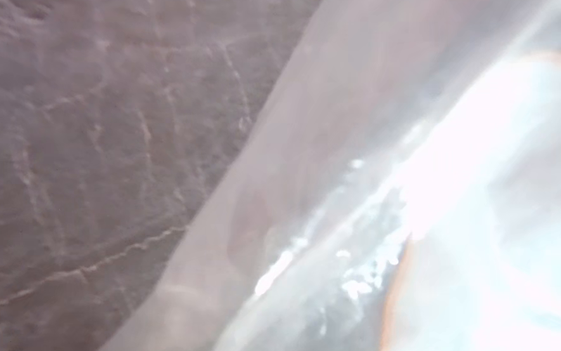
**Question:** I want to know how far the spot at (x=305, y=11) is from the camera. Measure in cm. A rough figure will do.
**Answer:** 11 centimeters

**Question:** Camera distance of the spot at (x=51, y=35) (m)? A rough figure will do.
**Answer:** 0.08 meters

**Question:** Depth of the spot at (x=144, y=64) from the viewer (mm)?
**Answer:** 86 millimeters

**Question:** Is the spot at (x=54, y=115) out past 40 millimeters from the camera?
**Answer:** yep

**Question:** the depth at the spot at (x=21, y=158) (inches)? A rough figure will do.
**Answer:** 3 inches

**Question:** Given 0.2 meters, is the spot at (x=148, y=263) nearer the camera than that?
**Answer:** yep

